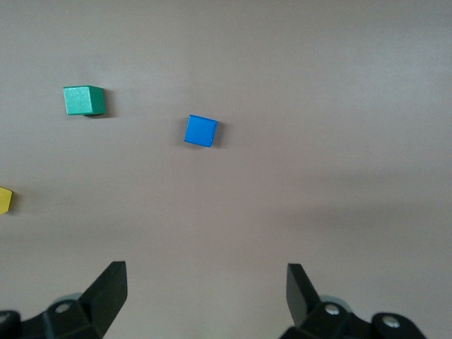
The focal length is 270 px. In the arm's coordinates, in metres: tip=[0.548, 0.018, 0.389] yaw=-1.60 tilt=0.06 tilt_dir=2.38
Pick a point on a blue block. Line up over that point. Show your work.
Blue block: pixel (200, 132)
Where the gripper would land: (228, 168)
Error right in the image ≈ -0.045 m
Error up in the image ≈ 0.075 m
Image right, in the arm's axes = (cos(yaw), sin(yaw)) = (cos(-1.60), sin(-1.60)) = (-0.029, -1.000)
Image up, in the arm's axes = (-sin(yaw), cos(yaw)) = (1.000, -0.029)
Move = error right * image right + error up * image up = -0.045 * (-0.029, -1.000) + 0.075 * (1.000, -0.029) = (0.076, 0.043) m
Target = tip + move = (0.548, 0.018) + (0.076, 0.043) = (0.624, 0.061) m
Length of the move = sqrt(0.076^2 + 0.043^2) = 0.087 m
Lined up before the move (within 0.02 m)? 0.087 >= 0.02, so no
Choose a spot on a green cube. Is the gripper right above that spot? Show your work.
Green cube: pixel (83, 100)
Where the gripper would land: (228, 168)
Error right in the image ≈ -0.257 m
Error up in the image ≈ 0.134 m
Image right, in the arm's axes = (cos(yaw), sin(yaw)) = (cos(-1.60), sin(-1.60)) = (-0.029, -1.000)
Image up, in the arm's axes = (-sin(yaw), cos(yaw)) = (1.000, -0.029)
Move = error right * image right + error up * image up = -0.257 * (-0.029, -1.000) + 0.134 * (1.000, -0.029) = (0.141, 0.253) m
Target = tip + move = (0.548, 0.018) + (0.141, 0.253) = (0.689, 0.271) m
Length of the move = sqrt(0.141^2 + 0.253^2) = 0.290 m
Lined up (within 0.02 m)? 0.290 >= 0.02, so no
